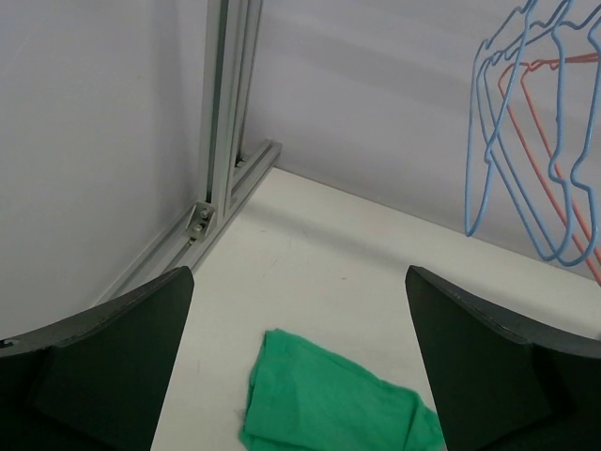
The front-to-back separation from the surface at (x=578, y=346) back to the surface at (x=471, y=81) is 58.5 centimeters.
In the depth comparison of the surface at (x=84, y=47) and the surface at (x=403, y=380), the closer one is the surface at (x=84, y=47).
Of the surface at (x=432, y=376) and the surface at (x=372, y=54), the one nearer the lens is the surface at (x=432, y=376).
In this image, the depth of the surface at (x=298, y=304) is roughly 54.4 centimeters.
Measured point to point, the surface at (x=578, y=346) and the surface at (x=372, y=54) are 69.7 centimeters apart.
